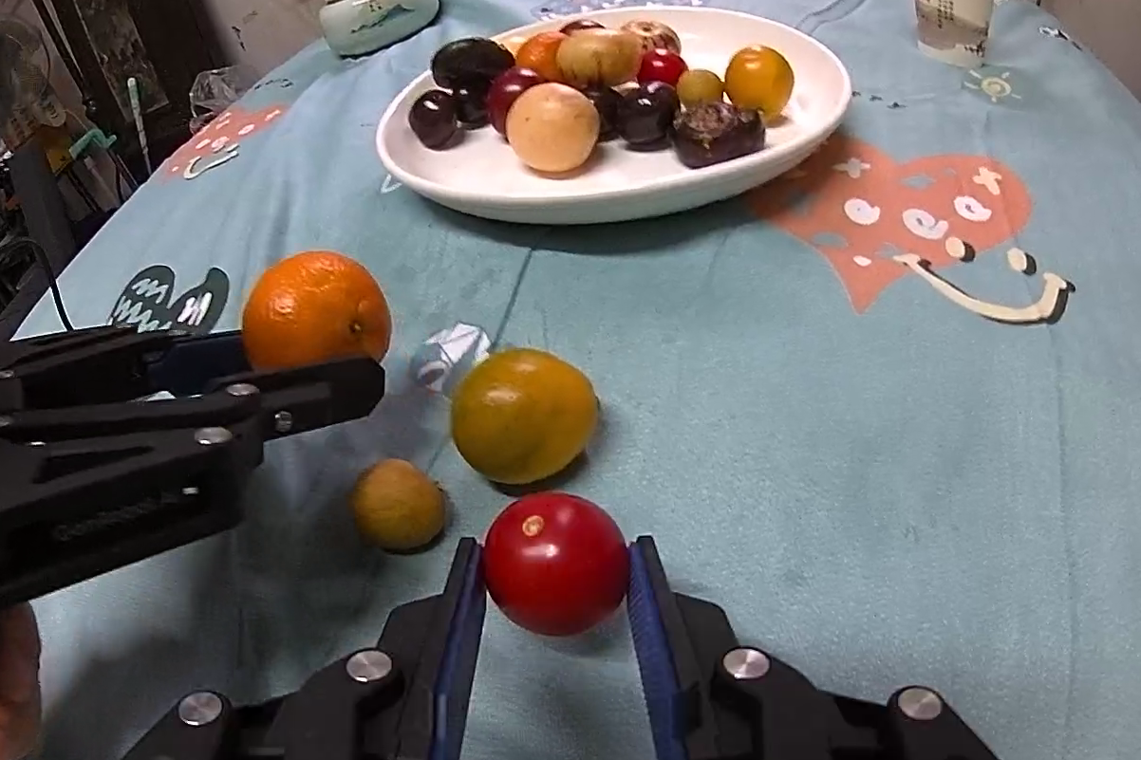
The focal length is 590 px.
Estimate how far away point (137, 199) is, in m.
0.44
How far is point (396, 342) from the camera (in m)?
0.23
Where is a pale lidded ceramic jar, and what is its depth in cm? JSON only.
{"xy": [377, 7], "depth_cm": 48.4}
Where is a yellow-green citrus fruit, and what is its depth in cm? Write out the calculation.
Pixel: (523, 413)
Edges: (477, 470), (567, 362)
Size in pixels = sqrt((567 - 477)**2 + (470 - 362)**2) = 141 px
Physical size ~ 4.0 cm
Distance from the camera = focal length * physical size / size in pixels = 590 * 4.0 / 141 = 16.7 cm
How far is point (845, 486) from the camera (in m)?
0.15
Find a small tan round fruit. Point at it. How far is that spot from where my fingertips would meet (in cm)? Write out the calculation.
Where the fingertips would meet: pixel (565, 568), depth ~ 12.9 cm
Small tan round fruit: pixel (398, 503), depth ~ 16.2 cm
Ahead = object depth - fingertip depth = 16.2 - 12.9 = 3.3 cm
Right of the fingertips ~ -4.8 cm
Down from the fingertips ~ -0.9 cm
Distance = sqrt(ahead**2 + right**2 + down**2) = sqrt(3.3**2 + (-4.8)**2 + (-0.9)**2) = 5.9 cm
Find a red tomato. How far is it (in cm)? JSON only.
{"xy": [557, 562], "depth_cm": 10.8}
